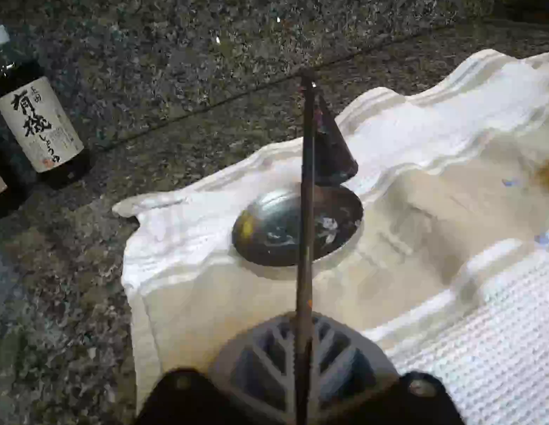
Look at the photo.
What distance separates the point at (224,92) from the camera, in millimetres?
Roughly 532 mm.
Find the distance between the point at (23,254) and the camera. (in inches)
Estimated at 12.2 in.
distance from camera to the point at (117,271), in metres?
Around 0.241 m.
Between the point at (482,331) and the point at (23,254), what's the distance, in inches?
Somewhere around 14.7 in.
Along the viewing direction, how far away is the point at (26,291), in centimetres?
25.6 cm from the camera.
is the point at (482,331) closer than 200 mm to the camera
yes
